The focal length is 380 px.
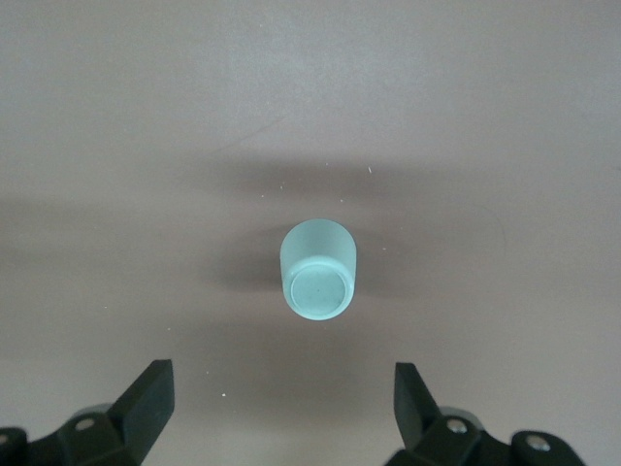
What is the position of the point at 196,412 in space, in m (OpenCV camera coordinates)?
(-0.136, 0.208, 0.436)

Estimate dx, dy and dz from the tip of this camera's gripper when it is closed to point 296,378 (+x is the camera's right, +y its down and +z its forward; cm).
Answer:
(-0.8, 10.2, 25.7)

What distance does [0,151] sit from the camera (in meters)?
0.35

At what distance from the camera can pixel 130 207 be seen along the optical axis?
36.4 centimetres

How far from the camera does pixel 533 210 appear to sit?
361 millimetres

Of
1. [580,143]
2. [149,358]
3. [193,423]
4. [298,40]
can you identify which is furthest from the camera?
[193,423]

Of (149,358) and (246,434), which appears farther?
(246,434)

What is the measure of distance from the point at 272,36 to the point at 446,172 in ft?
0.65

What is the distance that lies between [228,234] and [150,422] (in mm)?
252

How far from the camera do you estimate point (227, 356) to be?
1.356ft

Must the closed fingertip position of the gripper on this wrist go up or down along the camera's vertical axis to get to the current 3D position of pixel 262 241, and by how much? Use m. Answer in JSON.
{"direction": "up", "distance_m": 0.053}

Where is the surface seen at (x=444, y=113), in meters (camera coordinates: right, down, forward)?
(0.118, -0.109, 0.336)

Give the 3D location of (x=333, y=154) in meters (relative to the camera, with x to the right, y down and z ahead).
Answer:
(0.019, -0.074, 0.348)

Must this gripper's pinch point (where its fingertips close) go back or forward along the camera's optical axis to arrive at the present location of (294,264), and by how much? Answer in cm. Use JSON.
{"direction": "forward", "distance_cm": 13.4}

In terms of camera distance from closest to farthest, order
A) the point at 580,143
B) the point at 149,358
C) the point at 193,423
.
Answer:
the point at 580,143, the point at 149,358, the point at 193,423

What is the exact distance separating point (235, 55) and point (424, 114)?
0.17m

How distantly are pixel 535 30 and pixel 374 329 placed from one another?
313mm

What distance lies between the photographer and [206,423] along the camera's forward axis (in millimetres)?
442

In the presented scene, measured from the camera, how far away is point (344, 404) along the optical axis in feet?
1.42

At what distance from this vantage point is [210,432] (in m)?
0.45

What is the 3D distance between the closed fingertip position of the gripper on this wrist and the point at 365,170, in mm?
231

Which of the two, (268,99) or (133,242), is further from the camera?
(133,242)

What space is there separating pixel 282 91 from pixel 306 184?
86 millimetres

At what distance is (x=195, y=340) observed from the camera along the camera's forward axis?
1.338ft

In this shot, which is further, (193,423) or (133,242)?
(193,423)

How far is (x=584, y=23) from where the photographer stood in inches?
12.34

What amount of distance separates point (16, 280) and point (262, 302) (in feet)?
0.85
